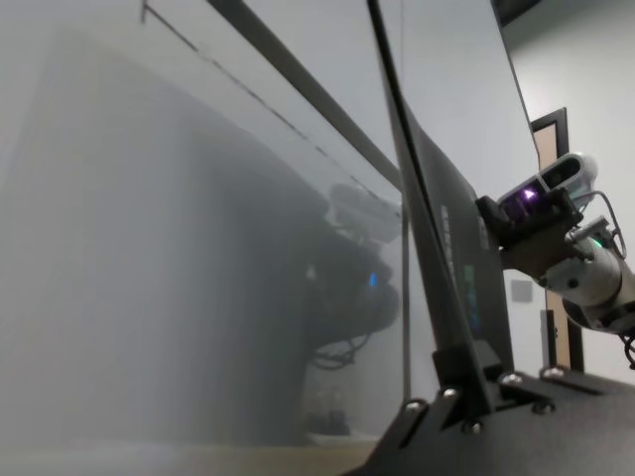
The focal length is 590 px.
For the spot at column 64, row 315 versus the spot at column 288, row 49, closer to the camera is the spot at column 64, row 315.
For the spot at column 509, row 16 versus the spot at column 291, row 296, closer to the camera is the spot at column 291, row 296.
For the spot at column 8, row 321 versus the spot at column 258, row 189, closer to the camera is the spot at column 8, row 321.
